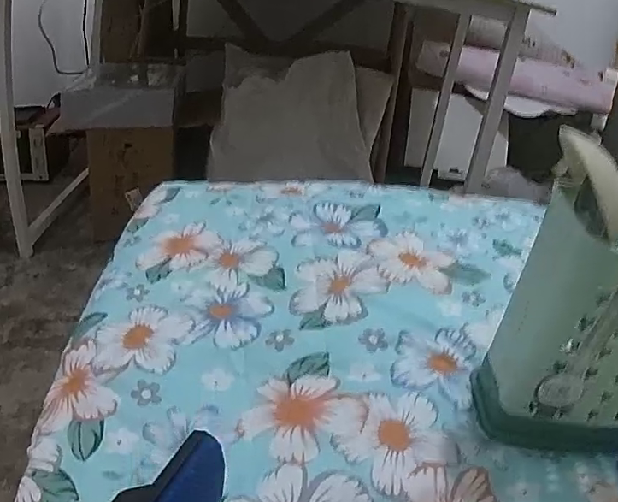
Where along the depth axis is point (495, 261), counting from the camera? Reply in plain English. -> The estimated depth of point (495, 261) from the camera is 40.8 centimeters.
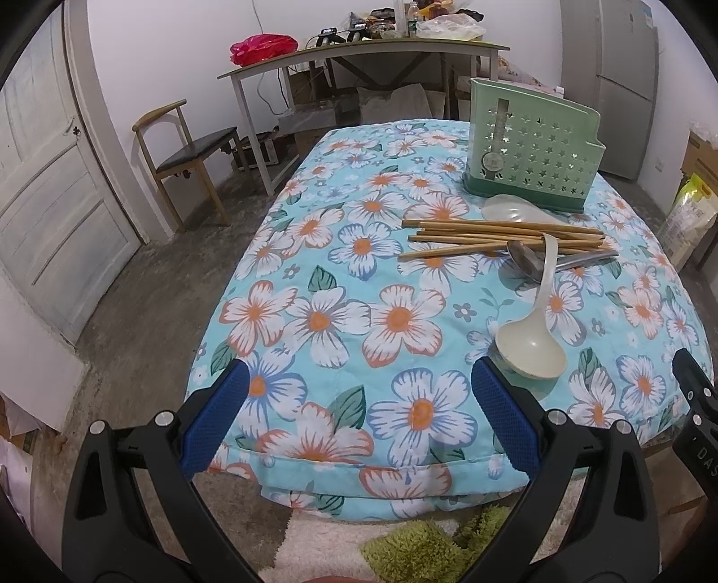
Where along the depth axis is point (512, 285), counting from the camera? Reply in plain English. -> The estimated depth of point (512, 285) from the camera is 20.8 centimeters.
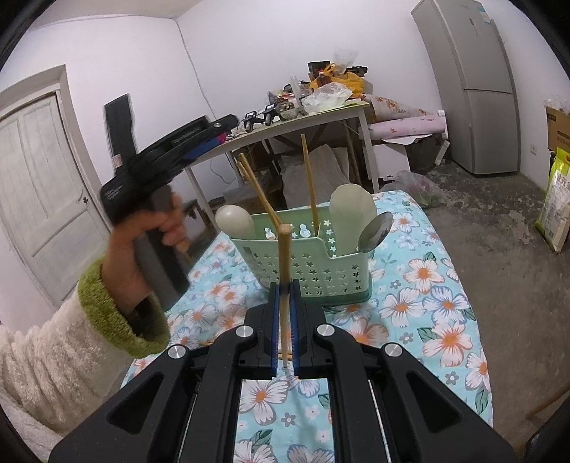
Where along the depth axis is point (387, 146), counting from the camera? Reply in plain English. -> The estimated depth of point (387, 146) from the camera is 155.3 centimeters.
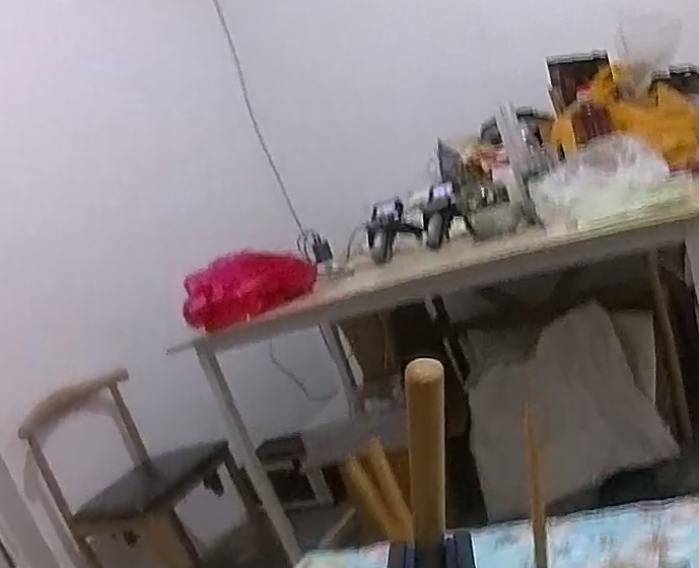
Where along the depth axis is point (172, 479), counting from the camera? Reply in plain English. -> The estimated depth of point (172, 479) from the camera is 150.3 centimeters.
